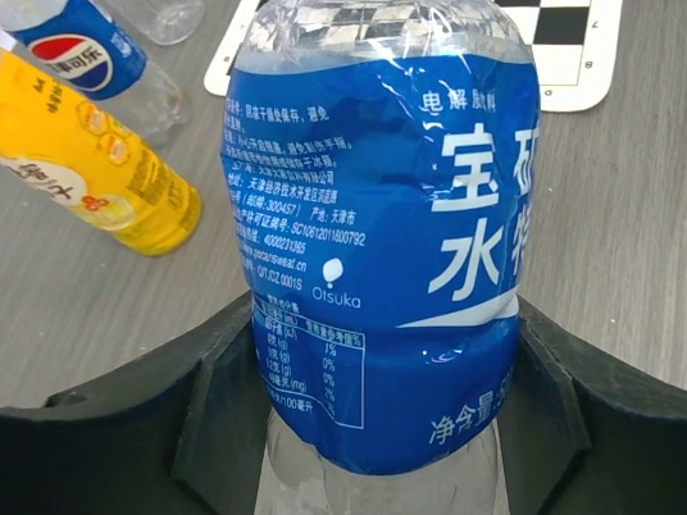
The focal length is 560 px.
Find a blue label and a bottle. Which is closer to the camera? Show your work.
Blue label: at (377, 150), depth ≈ 8.1 cm
Bottle: at (72, 153), depth ≈ 32.7 cm
Comparison: 8.1 < 32.7
Closer to the camera: blue label
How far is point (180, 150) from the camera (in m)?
0.470
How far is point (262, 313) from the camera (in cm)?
10.0
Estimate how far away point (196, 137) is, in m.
0.472
